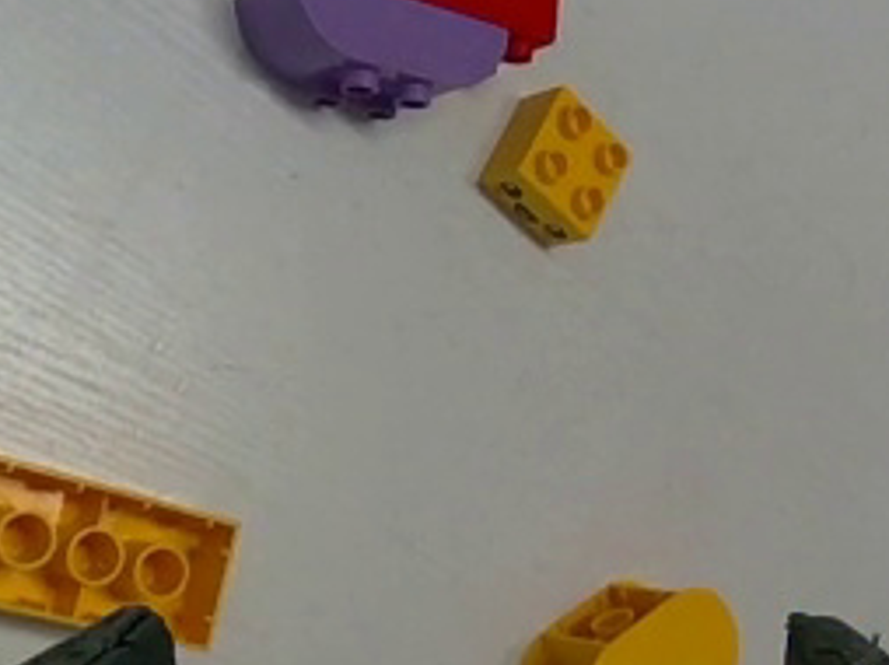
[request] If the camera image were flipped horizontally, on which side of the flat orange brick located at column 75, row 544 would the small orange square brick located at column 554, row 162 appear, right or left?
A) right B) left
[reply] B) left
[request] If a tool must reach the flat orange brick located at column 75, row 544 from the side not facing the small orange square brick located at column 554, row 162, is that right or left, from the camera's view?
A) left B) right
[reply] A) left
